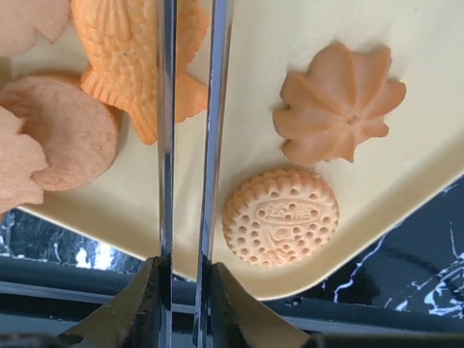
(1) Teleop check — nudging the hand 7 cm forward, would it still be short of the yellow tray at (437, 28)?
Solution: No.
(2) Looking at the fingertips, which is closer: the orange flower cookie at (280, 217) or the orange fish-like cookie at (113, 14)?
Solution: The orange flower cookie.
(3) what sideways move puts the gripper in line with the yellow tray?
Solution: Right by 8.1 cm.
